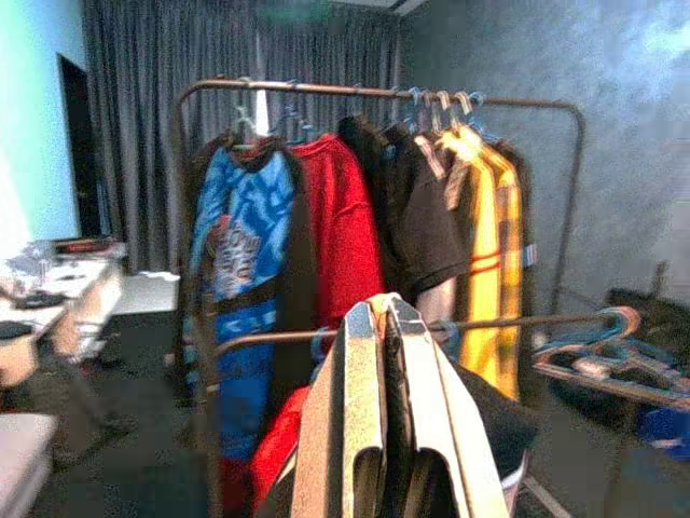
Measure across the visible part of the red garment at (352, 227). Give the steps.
Physical size ≈ 11.6 cm
Edge pixels: (313, 234), (375, 224)
Apparent size = √((375 − 313)² + (234 − 224)²) = 63 px
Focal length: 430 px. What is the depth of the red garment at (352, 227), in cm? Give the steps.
Depth = focal length × physical size ÷ apparent size = 430 × 11.6 ÷ 63 = 79.2 cm
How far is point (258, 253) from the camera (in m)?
0.78
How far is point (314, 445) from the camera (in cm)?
7.1
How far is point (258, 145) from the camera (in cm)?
82.3
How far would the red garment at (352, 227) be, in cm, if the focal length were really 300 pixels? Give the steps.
Depth = focal length × physical size ÷ apparent size = 300 × 11.6 ÷ 63 = 55.2 cm
